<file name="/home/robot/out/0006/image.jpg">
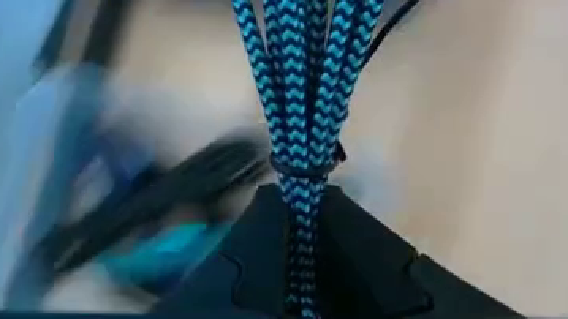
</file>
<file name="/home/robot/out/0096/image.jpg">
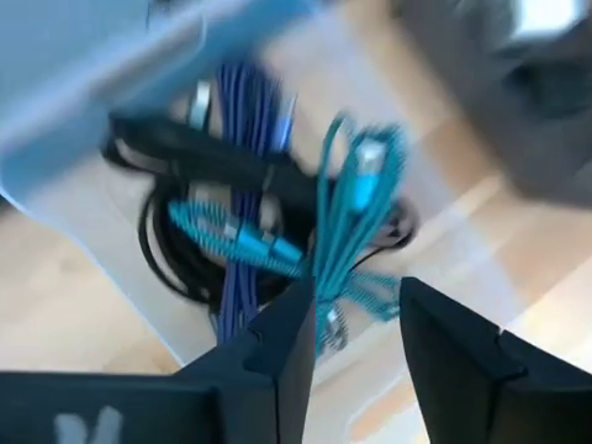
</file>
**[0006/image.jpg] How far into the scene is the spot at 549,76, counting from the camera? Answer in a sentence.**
The depth is 311 mm.

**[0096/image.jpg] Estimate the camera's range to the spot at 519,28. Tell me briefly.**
Estimated at 228 mm.

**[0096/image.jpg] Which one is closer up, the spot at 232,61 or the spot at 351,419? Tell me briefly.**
Should be the spot at 232,61.

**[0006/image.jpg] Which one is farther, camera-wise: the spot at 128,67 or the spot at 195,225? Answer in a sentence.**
It would be the spot at 128,67.

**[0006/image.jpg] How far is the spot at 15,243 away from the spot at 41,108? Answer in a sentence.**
The distance is about 86 mm.

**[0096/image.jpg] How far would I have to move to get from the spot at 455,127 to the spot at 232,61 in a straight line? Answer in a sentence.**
That's roughly 146 mm.

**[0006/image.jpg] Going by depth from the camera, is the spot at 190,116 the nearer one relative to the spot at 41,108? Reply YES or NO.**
NO

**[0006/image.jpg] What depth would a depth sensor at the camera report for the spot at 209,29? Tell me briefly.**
Close to 333 mm.

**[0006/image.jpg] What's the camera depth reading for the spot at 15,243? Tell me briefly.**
Looks like 293 mm.

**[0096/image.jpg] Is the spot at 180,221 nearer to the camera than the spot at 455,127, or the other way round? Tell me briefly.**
Should be the spot at 180,221.

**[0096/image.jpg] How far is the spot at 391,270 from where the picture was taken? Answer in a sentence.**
I'd say 249 mm.

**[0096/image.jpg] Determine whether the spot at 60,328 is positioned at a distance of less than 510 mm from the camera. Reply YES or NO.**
YES

